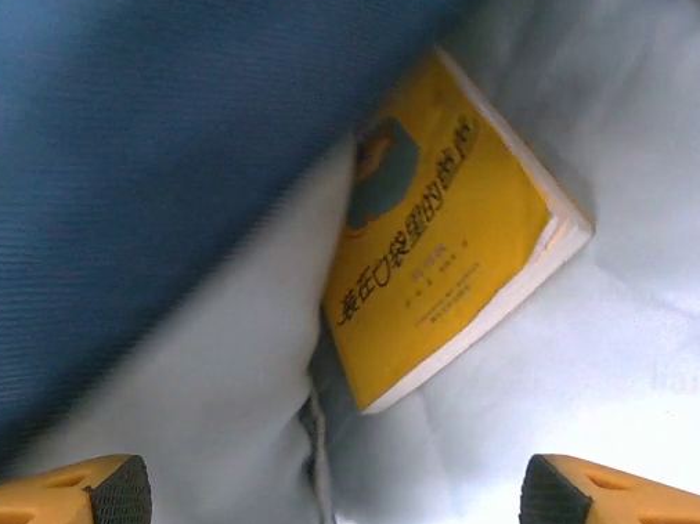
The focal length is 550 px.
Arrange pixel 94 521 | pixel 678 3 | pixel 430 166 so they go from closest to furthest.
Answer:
1. pixel 94 521
2. pixel 678 3
3. pixel 430 166

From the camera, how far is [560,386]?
218mm

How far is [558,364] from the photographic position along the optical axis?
0.220 meters

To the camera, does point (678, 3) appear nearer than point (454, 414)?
Yes

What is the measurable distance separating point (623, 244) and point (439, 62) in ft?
0.376

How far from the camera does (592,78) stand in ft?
0.708

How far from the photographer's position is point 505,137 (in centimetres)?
21.8

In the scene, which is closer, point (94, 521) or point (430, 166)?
point (94, 521)

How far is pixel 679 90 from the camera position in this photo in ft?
0.629

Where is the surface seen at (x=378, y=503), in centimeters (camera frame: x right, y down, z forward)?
(1.5, 12.6, 27.8)

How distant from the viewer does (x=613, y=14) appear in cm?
20.8

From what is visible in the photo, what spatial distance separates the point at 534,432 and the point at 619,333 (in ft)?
0.172

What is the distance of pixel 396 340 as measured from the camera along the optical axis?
0.837 feet

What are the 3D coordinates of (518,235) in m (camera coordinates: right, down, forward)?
(0.063, -0.010, 0.206)

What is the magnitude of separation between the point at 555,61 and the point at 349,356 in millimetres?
165

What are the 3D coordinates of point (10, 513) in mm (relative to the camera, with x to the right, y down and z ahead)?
(-45, 33, 69)

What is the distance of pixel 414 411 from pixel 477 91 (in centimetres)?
15.2

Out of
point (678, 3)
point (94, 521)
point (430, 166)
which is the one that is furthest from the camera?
point (430, 166)

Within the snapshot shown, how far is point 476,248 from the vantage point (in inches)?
8.72

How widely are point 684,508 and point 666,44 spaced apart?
0.576 feet

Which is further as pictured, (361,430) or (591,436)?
(361,430)

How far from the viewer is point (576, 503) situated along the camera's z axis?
0.246 feet
